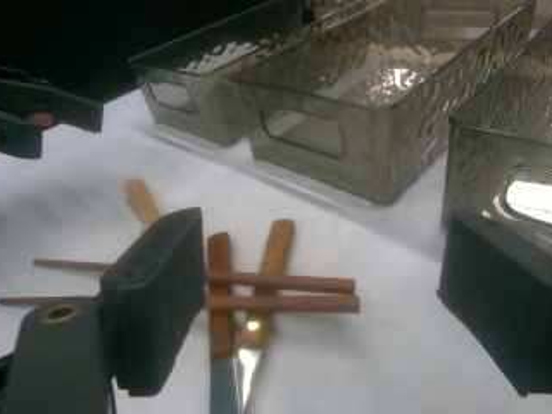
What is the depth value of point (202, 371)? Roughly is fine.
The depth is 8 in.
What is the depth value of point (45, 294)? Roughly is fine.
The depth is 10 in.
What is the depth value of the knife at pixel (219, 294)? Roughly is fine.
The depth is 9 in.
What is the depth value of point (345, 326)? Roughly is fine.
The depth is 8 in.
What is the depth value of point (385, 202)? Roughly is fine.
The depth is 10 in.
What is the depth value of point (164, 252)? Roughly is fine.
The depth is 3 in.
